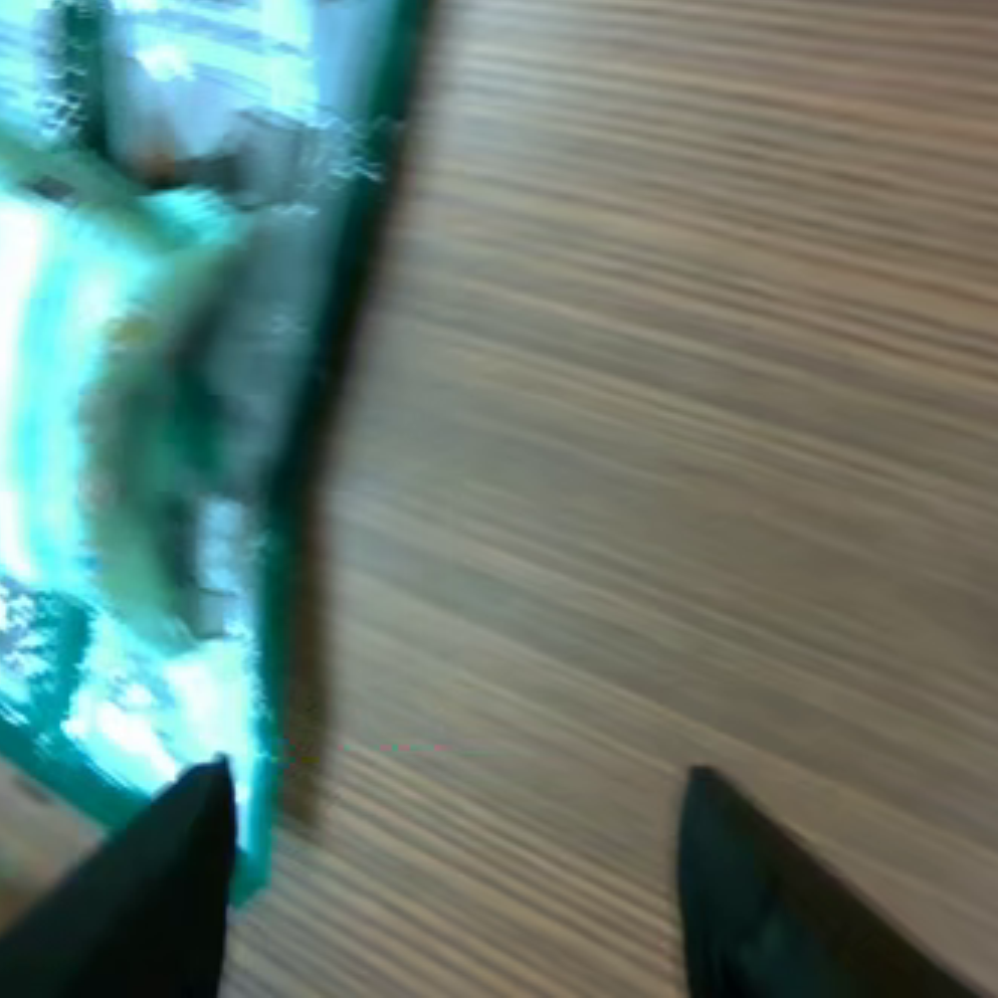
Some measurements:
**Question:** How far ahead of the fingertips is the green glove package, measured along the gripper's pointing direction? Roughly is fine.
**Answer:** 6 inches

**Question:** For the green glove package, what's the left/right correction for the gripper? Roughly is fine.
**Answer:** 2 inches to the left

